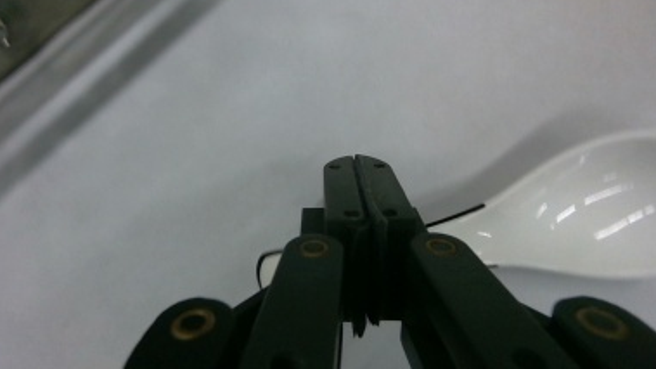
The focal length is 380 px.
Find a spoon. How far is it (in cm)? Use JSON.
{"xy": [589, 219], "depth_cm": 11.0}
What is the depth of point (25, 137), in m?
0.115
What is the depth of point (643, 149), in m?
0.111
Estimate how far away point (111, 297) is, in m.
0.114
